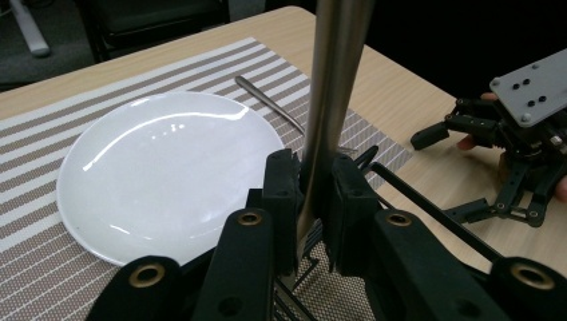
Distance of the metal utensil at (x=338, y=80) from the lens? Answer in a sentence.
The camera is 0.064 meters from the metal utensil at (x=338, y=80).

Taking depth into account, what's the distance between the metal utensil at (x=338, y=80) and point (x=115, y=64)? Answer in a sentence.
I'd say 0.401 meters.

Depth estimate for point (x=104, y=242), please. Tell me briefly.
Approximately 0.220 meters.

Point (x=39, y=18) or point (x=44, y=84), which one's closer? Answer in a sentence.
The closer one is point (x=44, y=84).

